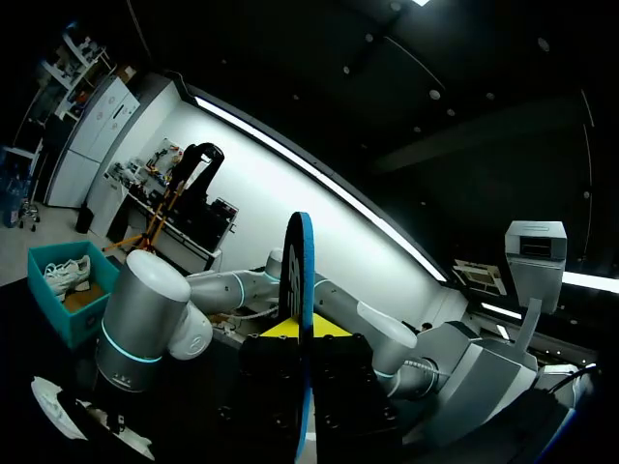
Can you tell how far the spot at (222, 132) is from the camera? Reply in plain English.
It's roughly 2.85m from the lens.
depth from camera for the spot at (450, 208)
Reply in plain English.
2.81m from the camera.
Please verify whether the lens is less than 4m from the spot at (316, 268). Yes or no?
yes
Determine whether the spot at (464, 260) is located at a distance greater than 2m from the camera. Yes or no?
yes
